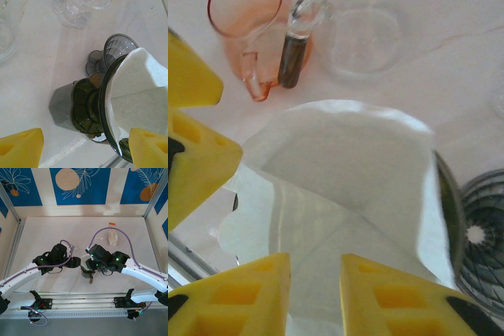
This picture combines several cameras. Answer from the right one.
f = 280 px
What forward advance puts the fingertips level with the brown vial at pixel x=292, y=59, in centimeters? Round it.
21 cm
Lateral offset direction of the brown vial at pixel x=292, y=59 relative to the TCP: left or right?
left
